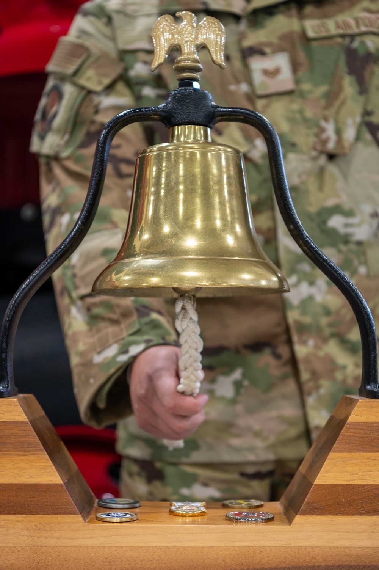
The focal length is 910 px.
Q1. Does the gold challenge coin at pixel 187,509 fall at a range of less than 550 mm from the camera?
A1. No

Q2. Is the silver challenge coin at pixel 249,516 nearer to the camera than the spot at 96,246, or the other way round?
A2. The silver challenge coin at pixel 249,516

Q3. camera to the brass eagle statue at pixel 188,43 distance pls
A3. 83.1 cm

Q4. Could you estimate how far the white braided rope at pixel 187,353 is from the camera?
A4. 86.3 cm

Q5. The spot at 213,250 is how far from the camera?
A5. 81.2 cm

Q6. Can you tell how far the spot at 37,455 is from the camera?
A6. 81.5 cm

